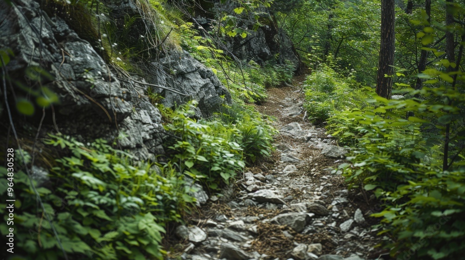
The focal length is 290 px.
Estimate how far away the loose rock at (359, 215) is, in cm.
338.0
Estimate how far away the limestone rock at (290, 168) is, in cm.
495.7
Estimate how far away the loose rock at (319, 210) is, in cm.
362.1
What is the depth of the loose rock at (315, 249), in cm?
299.0
